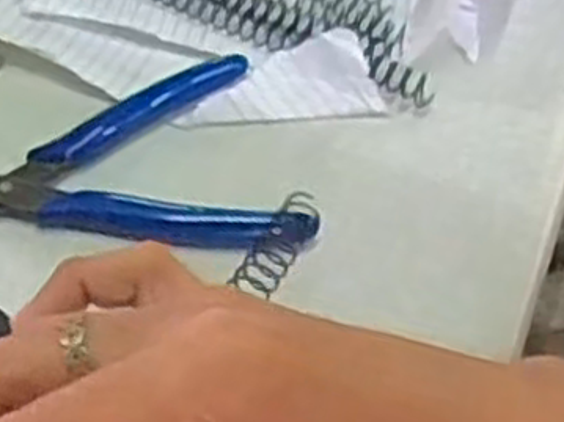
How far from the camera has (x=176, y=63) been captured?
43.7 centimetres

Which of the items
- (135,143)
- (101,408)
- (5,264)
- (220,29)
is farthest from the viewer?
(220,29)

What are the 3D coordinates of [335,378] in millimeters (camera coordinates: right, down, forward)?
(10, 32, 214)

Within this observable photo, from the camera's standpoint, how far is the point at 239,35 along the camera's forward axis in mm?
453

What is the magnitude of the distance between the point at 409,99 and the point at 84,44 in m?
0.130

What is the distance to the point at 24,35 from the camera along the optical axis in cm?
43.9

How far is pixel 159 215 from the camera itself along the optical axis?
38.6 cm

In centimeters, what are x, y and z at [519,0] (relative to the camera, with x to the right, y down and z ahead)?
(9.9, -8.9, 48.2)

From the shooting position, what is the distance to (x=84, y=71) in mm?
427

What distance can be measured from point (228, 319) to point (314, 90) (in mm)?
229

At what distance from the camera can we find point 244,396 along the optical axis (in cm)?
20.8

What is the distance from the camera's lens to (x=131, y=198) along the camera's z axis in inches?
15.21

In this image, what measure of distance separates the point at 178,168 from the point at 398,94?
0.093m

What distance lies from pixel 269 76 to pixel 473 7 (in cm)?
9.9

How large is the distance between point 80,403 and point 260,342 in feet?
0.117

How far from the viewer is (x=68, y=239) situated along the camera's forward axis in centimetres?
38.1

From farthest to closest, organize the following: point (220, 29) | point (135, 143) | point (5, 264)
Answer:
1. point (220, 29)
2. point (135, 143)
3. point (5, 264)

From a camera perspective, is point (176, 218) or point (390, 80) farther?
point (390, 80)

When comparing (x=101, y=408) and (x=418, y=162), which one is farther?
(x=418, y=162)

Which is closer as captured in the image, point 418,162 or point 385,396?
point 385,396

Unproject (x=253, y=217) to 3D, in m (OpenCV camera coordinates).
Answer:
(-0.010, 0.002, 0.385)

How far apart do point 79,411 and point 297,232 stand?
18.9 cm

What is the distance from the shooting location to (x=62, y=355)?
0.222 metres
